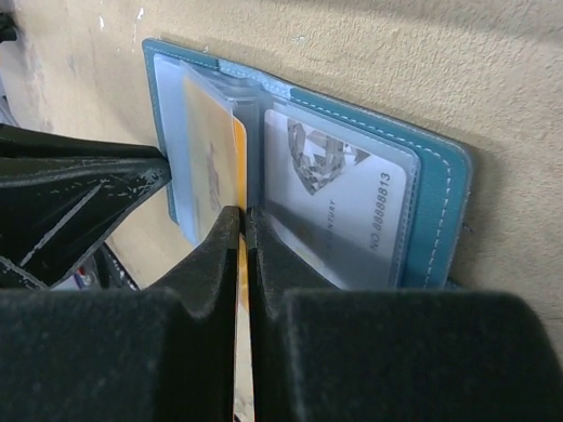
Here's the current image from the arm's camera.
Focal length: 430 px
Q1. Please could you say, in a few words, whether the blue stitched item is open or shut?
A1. It is open

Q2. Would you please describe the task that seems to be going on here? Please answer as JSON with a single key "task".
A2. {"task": "moving a card into or out of a holder with the gripper"}

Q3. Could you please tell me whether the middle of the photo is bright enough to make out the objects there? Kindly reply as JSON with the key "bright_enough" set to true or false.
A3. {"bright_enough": true}

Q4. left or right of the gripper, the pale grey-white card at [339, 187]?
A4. Right.

